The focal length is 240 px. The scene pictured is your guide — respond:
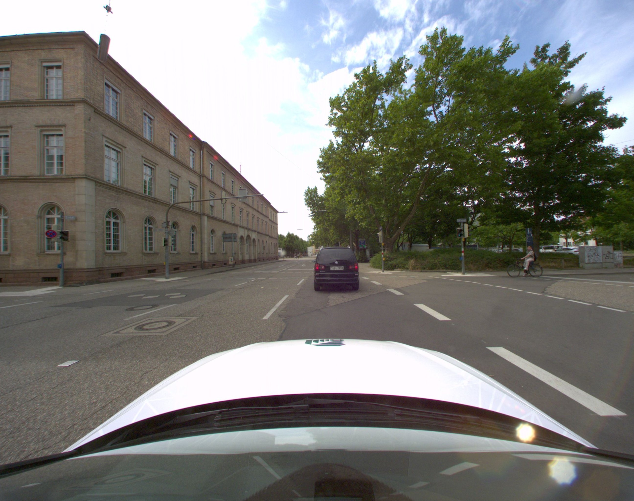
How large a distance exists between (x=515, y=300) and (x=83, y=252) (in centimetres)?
1973

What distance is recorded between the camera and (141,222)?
17157 mm

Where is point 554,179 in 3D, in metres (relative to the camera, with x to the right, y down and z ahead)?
(16.83, -4.93, 17.11)

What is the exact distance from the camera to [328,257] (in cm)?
850

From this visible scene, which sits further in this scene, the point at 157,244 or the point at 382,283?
the point at 157,244

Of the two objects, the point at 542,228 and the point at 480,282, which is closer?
the point at 480,282

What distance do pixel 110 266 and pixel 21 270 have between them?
152 inches

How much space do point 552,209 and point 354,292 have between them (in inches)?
745

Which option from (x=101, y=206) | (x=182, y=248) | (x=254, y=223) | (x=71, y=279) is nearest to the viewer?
(x=71, y=279)

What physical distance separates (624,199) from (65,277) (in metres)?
38.6

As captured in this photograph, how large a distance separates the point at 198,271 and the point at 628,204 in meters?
36.6

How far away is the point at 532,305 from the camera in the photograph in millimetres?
6178

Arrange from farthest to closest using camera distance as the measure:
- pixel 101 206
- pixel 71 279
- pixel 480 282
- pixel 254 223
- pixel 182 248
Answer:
pixel 254 223
pixel 182 248
pixel 101 206
pixel 71 279
pixel 480 282

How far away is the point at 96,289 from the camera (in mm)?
11901

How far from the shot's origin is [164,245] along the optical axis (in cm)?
1640

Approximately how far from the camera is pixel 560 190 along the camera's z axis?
17.1m

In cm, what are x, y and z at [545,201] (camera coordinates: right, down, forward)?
(1777, -375, 1884)

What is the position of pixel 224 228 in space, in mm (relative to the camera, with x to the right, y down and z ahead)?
(-12617, -2660, 31010)

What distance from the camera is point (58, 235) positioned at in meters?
12.4

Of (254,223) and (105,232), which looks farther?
(254,223)

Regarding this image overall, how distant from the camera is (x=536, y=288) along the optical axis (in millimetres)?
8554

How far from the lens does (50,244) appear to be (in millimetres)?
13357

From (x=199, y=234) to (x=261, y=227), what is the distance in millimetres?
24342
